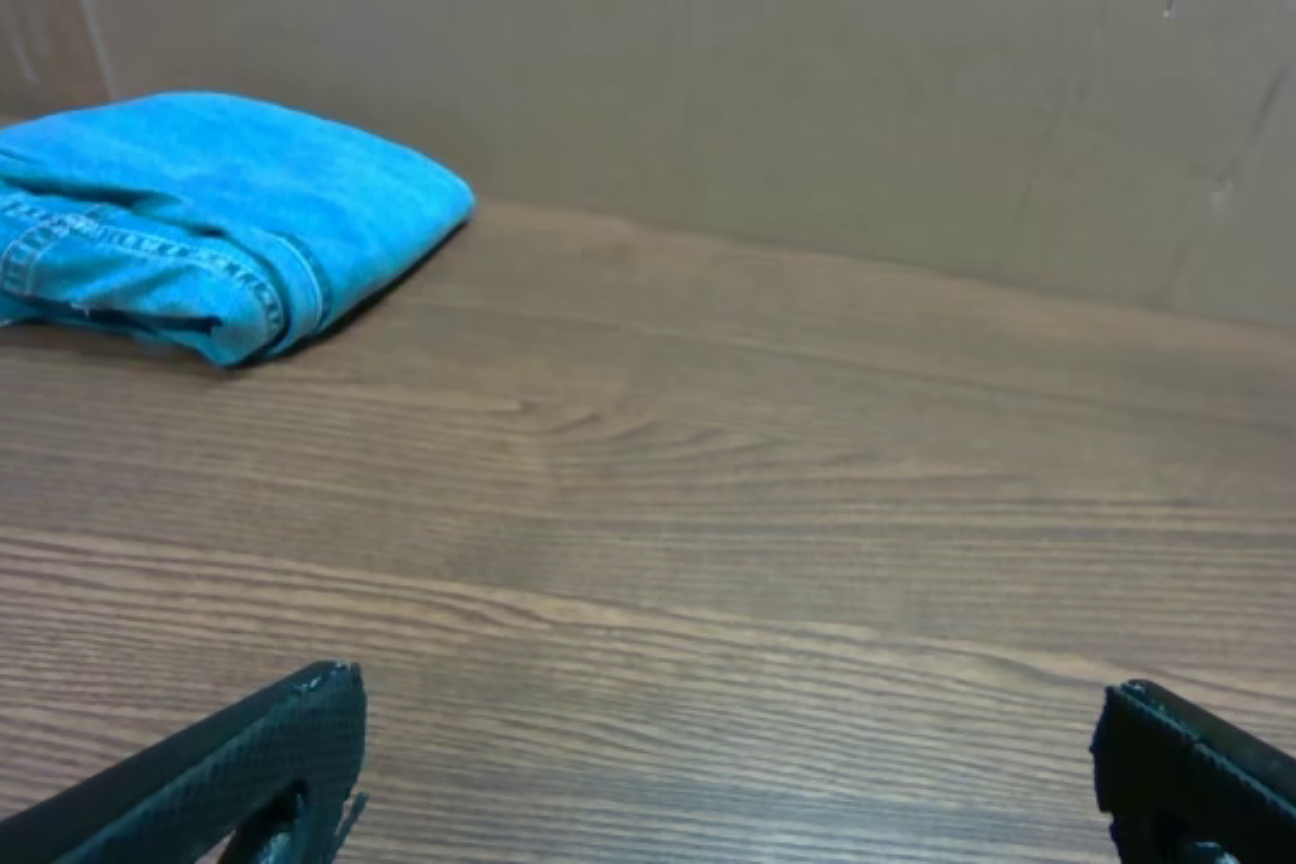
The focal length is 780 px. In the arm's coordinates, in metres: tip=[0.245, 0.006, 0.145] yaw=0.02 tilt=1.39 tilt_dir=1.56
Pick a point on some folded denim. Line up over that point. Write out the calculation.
Folded denim: at (207, 205)
Where the gripper would land: below the image
Error right in the image ≈ -0.258 m
Error up in the image ≈ 0.325 m
Image right, in the arm's axes = (cos(yaw), sin(yaw)) = (cos(0.02), sin(0.02)) = (1.000, 0.020)
Image up, in the arm's axes = (-sin(yaw), cos(yaw)) = (-0.020, 1.000)
Move = error right · image right + error up · image up = -0.258 · (1.000, 0.020) + 0.325 · (-0.020, 1.000) = (-0.265, 0.320) m
New position = tip + move = (0.245, 0.006) + (-0.265, 0.320) = (-0.020, 0.326) m
Length of the move = √((-0.265)² + 0.320²) = 0.415 m
Already lined up (within 0.02 m)? 0.415 ≥ 0.02, so no
